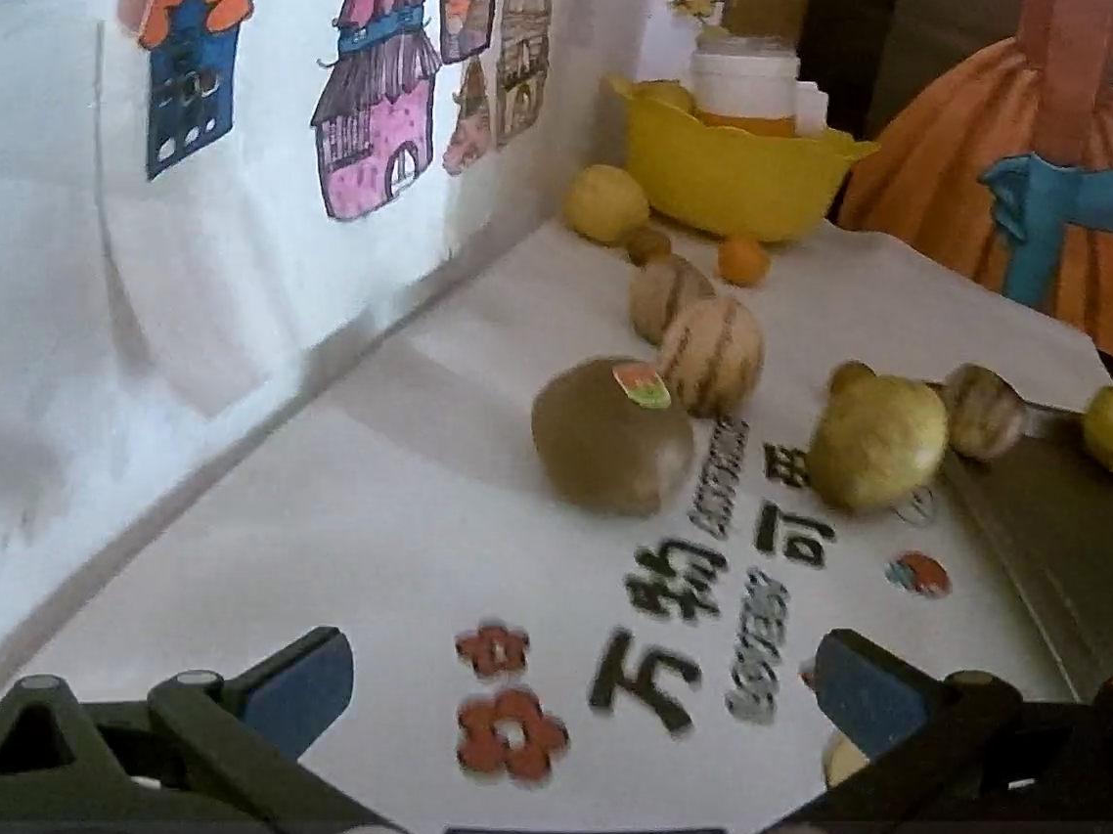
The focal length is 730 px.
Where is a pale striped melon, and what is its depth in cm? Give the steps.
Position in the image: (710, 357)
Edges: (684, 311), (744, 400)
Size in the image = √((744 − 684)² + (400 − 311)²) = 107 px
Real size ≈ 4.9 cm
Distance from the camera = focal length × real size ÷ size in the image = 730 × 4.9 ÷ 107 = 33.4 cm
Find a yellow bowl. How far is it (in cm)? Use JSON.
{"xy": [721, 180], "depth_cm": 49.3}
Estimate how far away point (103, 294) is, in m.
0.170
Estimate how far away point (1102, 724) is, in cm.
7.2
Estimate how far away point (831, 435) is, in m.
0.283
